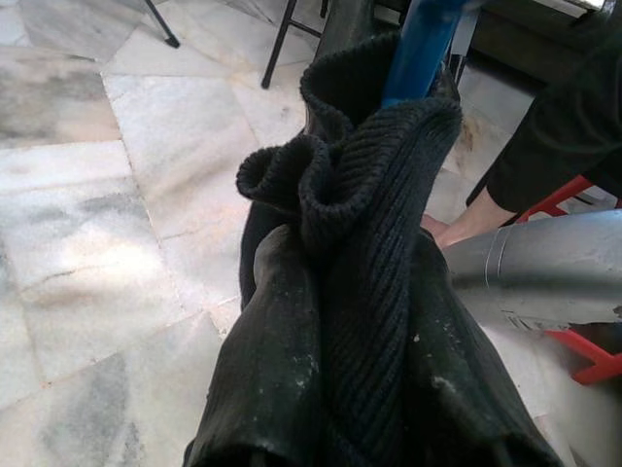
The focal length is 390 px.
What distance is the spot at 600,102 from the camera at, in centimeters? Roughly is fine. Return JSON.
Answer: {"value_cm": 55}
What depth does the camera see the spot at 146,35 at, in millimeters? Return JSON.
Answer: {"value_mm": 1110}
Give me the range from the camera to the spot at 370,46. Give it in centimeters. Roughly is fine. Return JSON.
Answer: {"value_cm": 8}
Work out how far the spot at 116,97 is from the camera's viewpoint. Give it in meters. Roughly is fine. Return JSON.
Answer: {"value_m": 0.99}
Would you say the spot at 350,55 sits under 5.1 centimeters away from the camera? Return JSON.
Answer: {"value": false}
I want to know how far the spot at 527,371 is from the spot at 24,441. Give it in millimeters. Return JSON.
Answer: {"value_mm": 1056}
